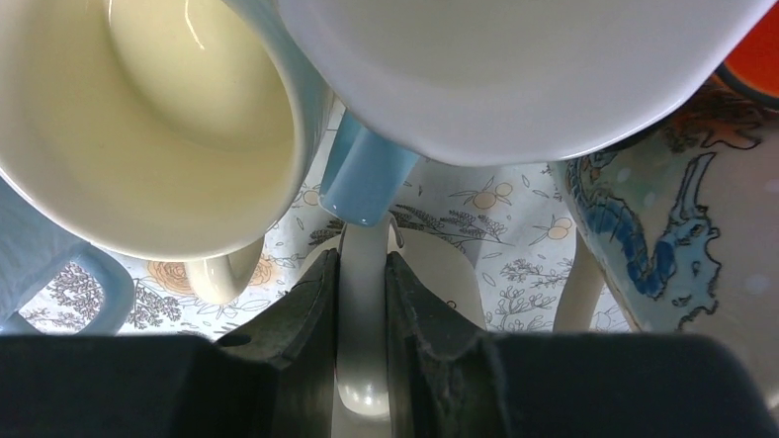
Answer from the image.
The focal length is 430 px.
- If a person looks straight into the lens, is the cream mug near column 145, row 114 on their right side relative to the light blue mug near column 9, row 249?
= no
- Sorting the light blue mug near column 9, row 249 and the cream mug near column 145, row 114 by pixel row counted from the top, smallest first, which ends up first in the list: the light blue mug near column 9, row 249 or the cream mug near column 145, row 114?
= the cream mug
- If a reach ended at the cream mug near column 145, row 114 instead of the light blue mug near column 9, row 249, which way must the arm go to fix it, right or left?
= left
